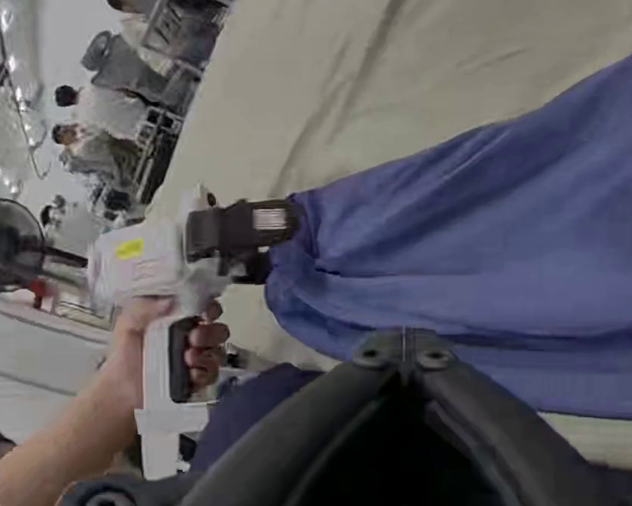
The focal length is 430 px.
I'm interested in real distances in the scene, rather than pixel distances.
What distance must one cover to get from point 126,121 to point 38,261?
224.1cm

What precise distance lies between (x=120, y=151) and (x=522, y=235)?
4554 millimetres

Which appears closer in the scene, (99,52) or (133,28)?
(133,28)

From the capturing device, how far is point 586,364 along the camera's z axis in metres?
0.192

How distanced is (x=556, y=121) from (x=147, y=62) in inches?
126.37

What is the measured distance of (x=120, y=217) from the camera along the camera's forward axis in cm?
609.3

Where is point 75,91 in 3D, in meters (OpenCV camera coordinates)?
(-2.249, -1.310, 3.375)

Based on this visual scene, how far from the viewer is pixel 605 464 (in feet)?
0.546

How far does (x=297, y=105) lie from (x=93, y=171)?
4.344m

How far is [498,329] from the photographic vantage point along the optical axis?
23.1cm

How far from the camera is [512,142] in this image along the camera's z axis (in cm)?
23.5

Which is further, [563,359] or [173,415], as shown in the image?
[173,415]

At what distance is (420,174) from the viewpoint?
0.297m

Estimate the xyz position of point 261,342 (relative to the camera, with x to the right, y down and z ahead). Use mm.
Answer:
(-63, 102, 487)

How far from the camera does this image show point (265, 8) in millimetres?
929

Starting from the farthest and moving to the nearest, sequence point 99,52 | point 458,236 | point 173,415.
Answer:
point 99,52 > point 173,415 > point 458,236

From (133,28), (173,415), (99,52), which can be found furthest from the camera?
(99,52)

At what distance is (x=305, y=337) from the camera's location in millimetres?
391

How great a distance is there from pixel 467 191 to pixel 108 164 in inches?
181.05

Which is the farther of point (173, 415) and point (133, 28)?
point (133, 28)

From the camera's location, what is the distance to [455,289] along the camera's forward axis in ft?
0.870

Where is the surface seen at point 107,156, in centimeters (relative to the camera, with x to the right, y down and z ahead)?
(-219.5, -87.8, 410.7)

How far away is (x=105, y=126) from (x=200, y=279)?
11.629ft
